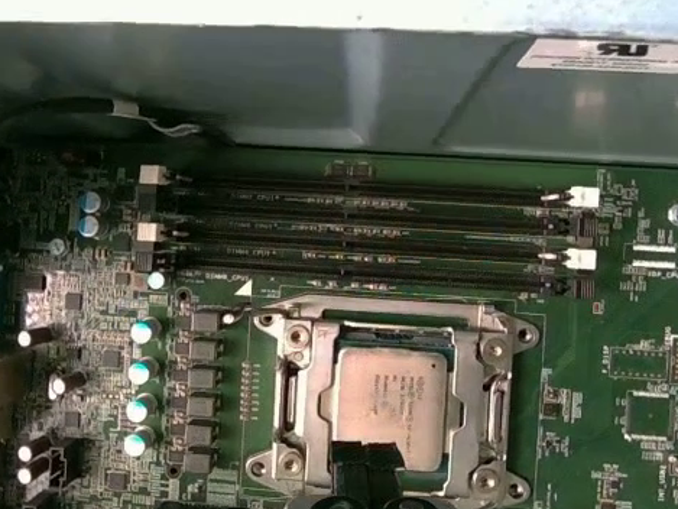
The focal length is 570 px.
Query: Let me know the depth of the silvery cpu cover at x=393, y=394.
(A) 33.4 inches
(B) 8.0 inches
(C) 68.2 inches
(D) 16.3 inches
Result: B
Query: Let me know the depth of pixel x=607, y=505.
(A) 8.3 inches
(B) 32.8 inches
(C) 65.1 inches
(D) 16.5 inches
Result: A
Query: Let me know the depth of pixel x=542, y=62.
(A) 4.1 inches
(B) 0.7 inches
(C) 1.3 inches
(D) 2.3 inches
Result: A
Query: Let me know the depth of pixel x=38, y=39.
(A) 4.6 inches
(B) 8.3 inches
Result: A
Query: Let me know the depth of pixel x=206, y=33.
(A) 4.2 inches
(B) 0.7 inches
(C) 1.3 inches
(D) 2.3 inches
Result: A
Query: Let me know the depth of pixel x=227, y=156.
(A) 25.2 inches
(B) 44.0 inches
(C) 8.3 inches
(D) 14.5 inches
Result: C
